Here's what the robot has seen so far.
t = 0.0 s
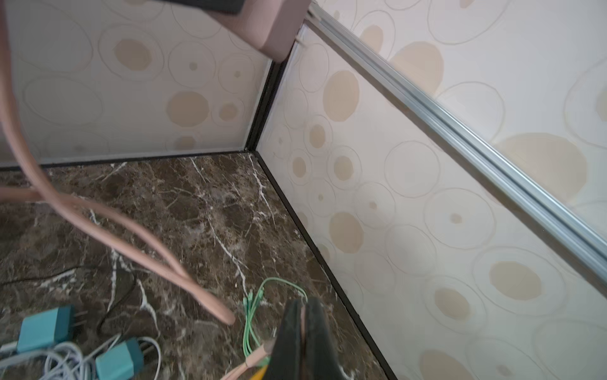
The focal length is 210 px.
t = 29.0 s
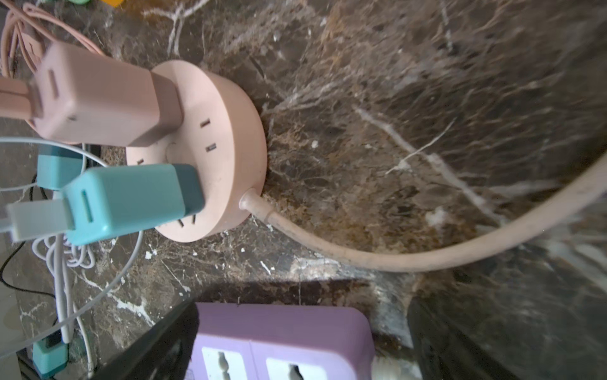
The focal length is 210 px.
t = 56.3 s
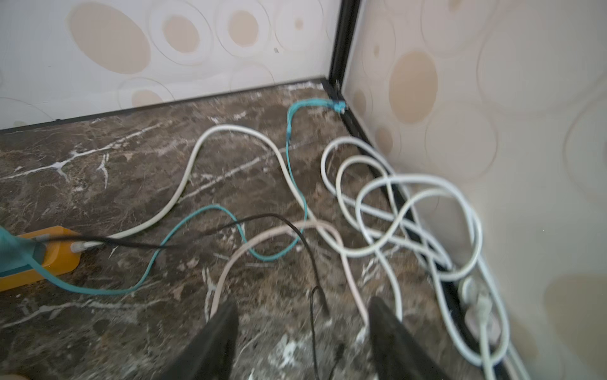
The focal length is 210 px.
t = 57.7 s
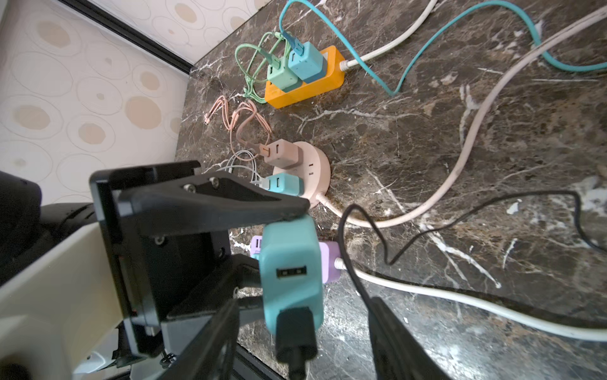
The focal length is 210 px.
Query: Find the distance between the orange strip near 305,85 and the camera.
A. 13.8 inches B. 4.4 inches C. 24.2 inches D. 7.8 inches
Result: A
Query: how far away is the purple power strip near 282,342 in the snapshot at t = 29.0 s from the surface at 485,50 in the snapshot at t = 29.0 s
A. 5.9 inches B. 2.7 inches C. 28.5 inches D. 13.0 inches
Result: A
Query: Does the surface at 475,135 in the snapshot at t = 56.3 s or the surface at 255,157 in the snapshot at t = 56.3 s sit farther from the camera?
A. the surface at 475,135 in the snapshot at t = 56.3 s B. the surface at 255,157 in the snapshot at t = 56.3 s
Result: B
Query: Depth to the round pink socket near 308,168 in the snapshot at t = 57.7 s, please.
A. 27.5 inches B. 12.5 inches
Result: B
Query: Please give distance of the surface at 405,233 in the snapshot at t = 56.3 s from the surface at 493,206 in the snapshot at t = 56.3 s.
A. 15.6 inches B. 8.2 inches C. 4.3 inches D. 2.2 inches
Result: C
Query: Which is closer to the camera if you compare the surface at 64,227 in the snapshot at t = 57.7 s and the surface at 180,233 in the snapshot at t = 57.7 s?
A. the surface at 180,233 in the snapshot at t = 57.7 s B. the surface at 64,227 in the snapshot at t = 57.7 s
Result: A
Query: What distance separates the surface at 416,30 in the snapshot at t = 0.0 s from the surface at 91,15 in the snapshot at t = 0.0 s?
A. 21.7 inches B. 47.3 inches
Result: A
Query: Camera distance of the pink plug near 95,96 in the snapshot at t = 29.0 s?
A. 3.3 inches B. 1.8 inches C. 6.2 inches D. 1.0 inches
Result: A
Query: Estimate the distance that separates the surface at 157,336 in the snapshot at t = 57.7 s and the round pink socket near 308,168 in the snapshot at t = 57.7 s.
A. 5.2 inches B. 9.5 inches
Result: B
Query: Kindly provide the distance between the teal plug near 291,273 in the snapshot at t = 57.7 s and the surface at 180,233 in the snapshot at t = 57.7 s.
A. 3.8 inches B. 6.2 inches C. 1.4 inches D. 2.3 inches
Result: D
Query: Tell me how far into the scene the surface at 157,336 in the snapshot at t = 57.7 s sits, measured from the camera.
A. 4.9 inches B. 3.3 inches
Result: A
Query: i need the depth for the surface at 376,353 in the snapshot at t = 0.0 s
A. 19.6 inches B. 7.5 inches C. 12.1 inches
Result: A
